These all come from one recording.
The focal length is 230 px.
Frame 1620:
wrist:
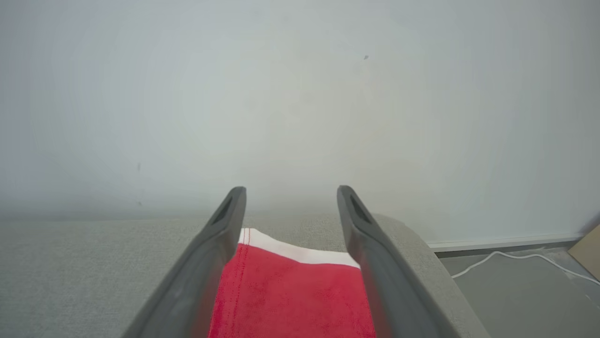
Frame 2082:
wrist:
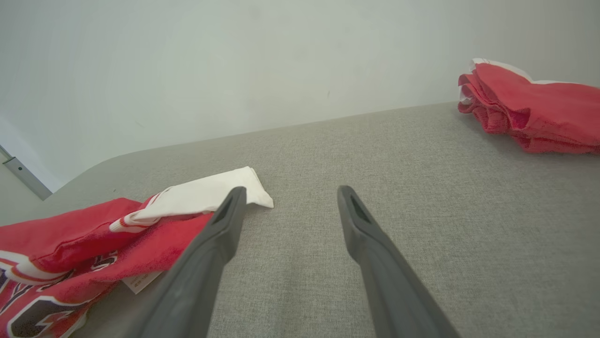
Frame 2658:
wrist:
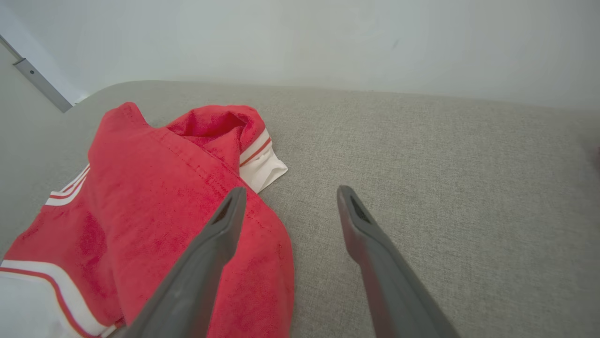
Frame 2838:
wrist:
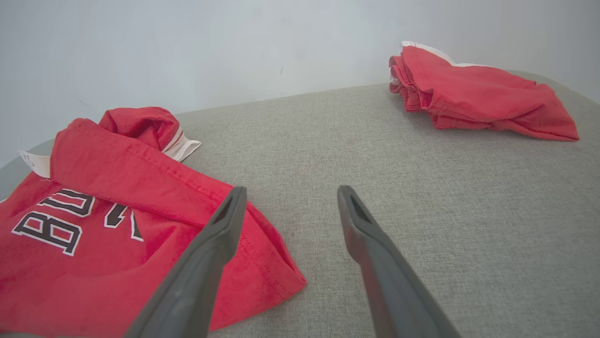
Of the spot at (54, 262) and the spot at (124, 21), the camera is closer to the spot at (54, 262).
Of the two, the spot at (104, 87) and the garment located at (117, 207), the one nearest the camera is the garment located at (117, 207).
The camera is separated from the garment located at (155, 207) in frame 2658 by 6.2 inches.
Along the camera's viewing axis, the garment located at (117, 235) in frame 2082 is 6.7 inches out.
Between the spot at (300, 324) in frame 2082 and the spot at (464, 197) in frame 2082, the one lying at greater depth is the spot at (464, 197) in frame 2082.
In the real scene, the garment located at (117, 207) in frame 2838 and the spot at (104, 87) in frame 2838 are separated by 20.6 inches, point to point.
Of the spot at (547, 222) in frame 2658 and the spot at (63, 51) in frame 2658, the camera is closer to the spot at (547, 222) in frame 2658.
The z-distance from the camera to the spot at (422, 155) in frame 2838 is 8.3 inches.
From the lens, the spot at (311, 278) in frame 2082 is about 6.3 inches away.
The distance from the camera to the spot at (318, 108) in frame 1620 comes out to 14.1 inches.
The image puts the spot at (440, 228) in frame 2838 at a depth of 6.3 inches.
